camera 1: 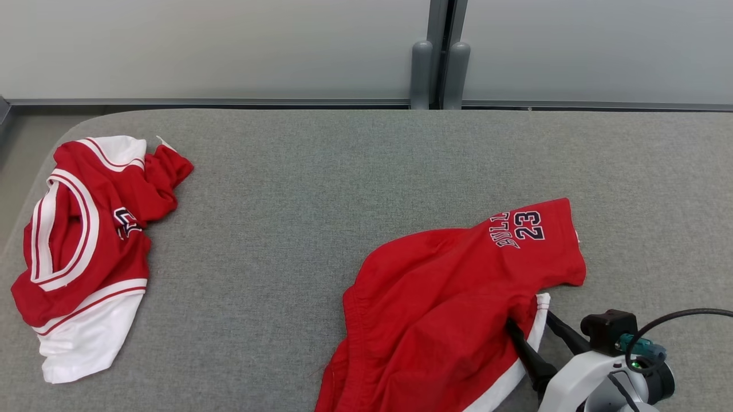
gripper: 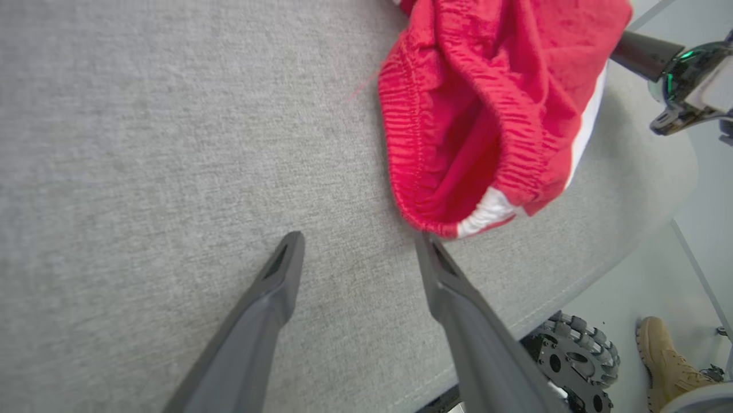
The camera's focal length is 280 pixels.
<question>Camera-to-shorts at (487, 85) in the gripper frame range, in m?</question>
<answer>0.110m.</answer>
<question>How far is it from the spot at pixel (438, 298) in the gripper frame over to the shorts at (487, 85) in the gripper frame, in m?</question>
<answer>0.086m.</answer>
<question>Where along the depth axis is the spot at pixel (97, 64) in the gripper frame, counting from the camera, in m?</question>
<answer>0.090m.</answer>
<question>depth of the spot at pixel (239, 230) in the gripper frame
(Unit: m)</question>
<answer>0.098m.</answer>
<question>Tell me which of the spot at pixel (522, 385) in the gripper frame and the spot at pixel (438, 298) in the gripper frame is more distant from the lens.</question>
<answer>The spot at pixel (438, 298) in the gripper frame.</answer>
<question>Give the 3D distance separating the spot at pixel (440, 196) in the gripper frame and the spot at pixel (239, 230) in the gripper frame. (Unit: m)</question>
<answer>0.085m.</answer>
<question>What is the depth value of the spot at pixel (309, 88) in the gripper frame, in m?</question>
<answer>0.124m.</answer>
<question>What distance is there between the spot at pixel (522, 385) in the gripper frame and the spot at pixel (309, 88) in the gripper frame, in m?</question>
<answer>0.128m.</answer>
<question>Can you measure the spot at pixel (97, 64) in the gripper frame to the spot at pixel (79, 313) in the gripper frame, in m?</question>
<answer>0.081m.</answer>
